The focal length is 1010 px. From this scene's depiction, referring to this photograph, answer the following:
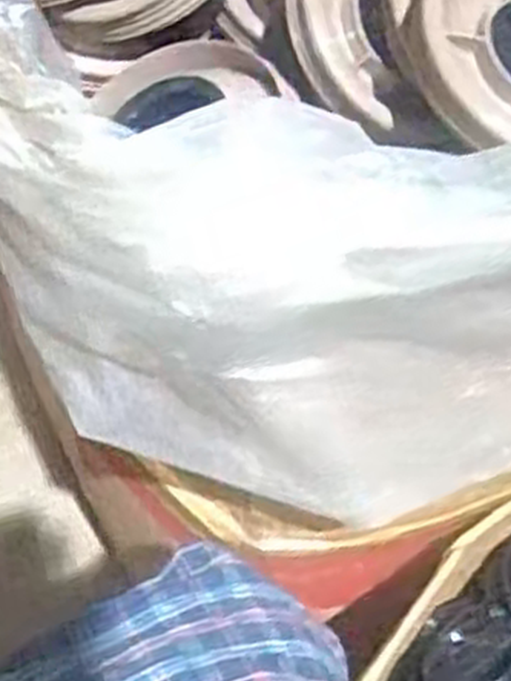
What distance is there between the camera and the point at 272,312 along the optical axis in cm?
40.1

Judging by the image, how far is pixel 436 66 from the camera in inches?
17.76

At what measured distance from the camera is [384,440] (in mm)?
459

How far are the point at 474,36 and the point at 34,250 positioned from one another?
22.3cm

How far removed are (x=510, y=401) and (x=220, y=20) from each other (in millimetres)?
260

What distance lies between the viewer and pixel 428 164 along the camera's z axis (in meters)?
0.405

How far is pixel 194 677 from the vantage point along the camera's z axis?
40.4 cm

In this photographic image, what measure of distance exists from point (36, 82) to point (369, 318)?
0.180 metres

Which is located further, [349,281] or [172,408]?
[172,408]

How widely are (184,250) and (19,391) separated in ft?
2.130

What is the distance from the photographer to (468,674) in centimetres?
55.7

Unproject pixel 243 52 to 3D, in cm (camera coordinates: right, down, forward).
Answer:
(-0.6, -14.8, 51.1)

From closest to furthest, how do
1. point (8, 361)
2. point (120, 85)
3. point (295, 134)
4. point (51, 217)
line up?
1. point (295, 134)
2. point (51, 217)
3. point (120, 85)
4. point (8, 361)

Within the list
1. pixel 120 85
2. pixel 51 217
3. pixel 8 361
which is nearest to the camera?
pixel 51 217

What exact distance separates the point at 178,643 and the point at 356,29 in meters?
0.310

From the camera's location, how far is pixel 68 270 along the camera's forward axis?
0.455 metres

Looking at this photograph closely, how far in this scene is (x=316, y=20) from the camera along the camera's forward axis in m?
0.506

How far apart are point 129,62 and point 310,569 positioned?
304 millimetres

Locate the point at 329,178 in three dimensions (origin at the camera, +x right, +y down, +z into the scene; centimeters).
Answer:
(2.9, -6.4, 39.4)

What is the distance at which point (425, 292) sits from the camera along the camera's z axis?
15.97 inches

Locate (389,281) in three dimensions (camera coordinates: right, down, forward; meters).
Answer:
(0.052, -0.024, 0.396)

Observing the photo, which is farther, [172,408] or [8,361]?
[8,361]
